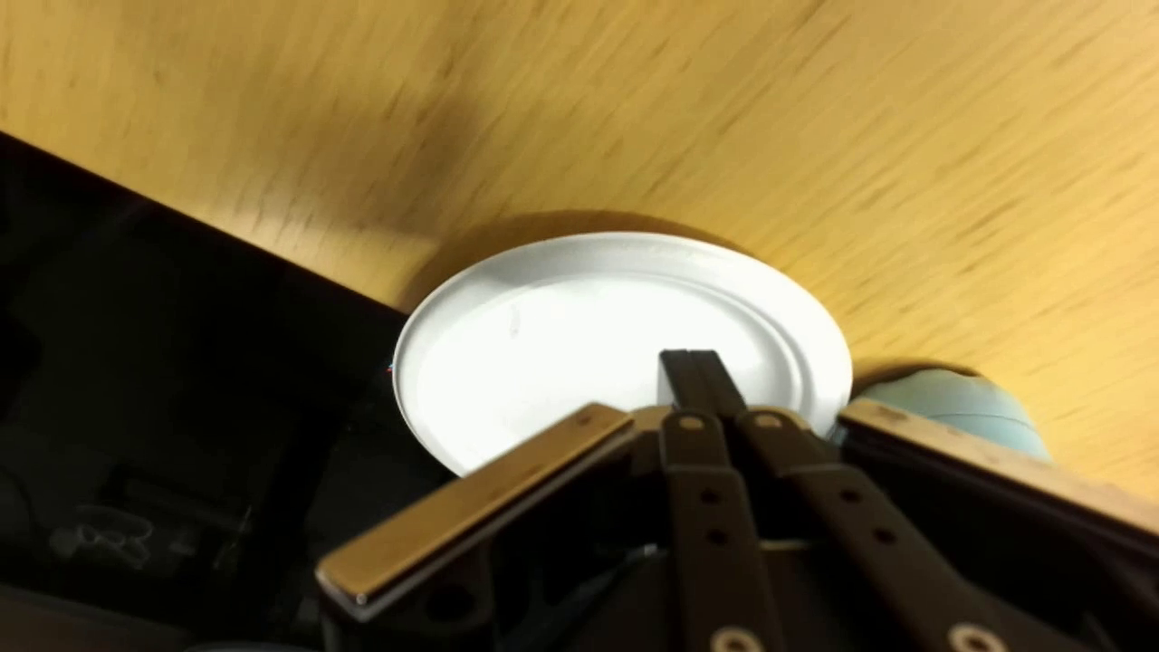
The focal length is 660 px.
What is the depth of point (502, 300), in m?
0.223
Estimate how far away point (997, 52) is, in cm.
16.0
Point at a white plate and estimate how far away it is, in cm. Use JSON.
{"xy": [537, 336], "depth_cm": 23.8}
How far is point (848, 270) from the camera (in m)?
0.210
